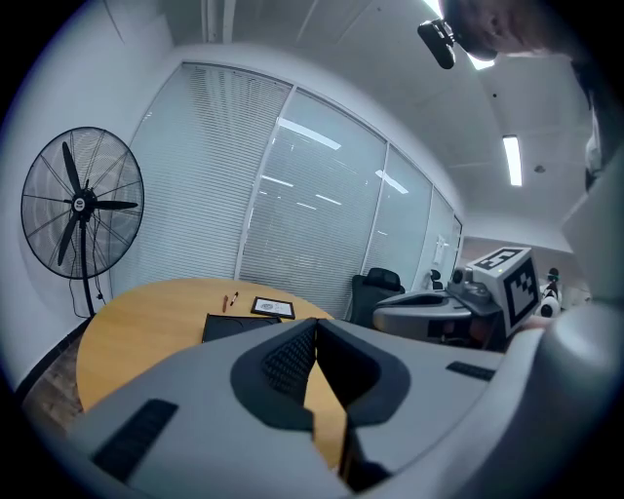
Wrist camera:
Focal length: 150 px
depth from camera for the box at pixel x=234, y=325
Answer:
Approximately 38.9 cm
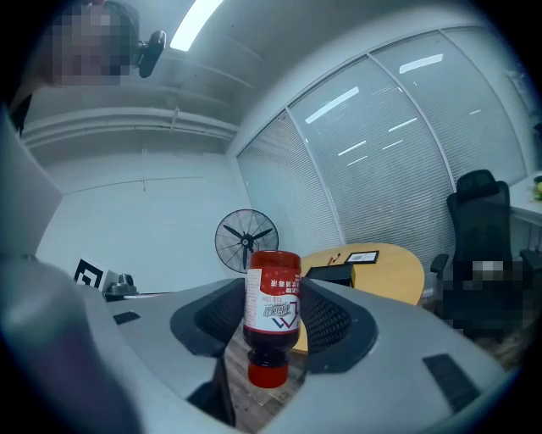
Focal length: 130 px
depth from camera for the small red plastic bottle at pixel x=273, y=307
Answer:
Approximately 9.0 cm
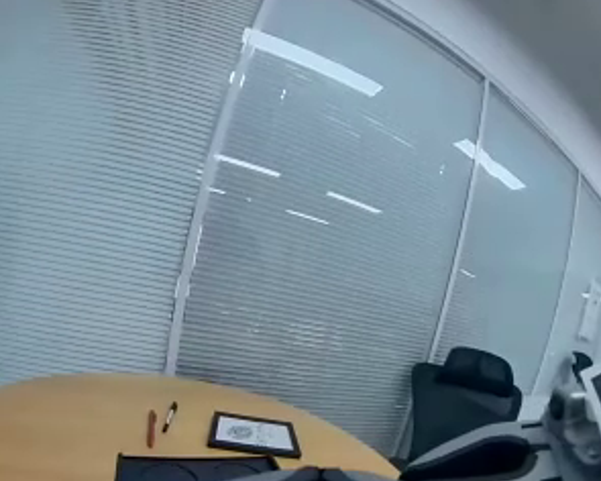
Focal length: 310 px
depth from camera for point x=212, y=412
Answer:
Approximately 67.3 cm
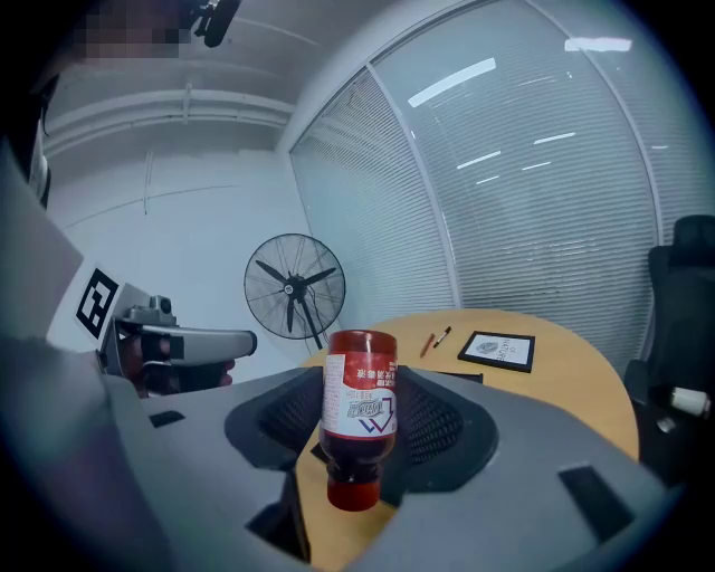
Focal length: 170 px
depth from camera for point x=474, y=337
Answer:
Approximately 48.0 cm
